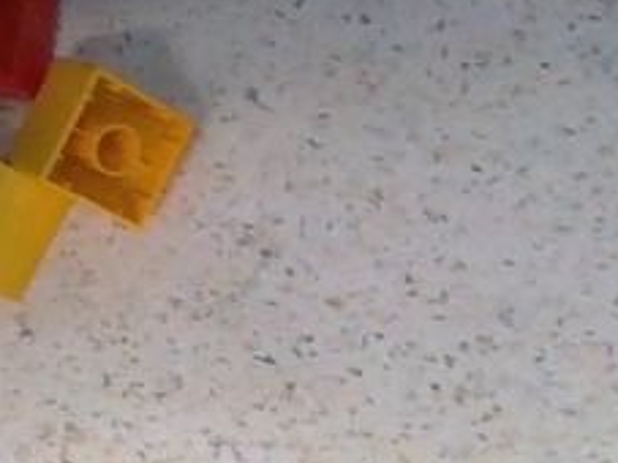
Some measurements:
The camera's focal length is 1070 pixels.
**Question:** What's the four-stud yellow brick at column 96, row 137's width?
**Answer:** 40 mm

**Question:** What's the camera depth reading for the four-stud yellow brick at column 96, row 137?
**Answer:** 264 mm

